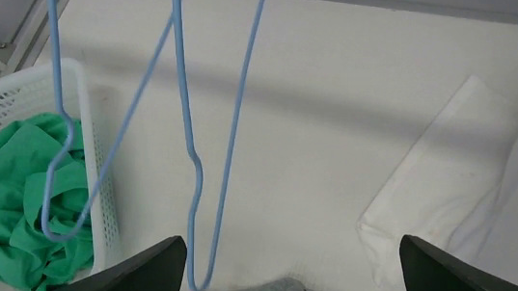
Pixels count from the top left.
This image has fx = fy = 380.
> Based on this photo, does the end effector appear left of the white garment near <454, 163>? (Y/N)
Y
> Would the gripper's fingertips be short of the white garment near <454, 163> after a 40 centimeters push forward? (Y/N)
N
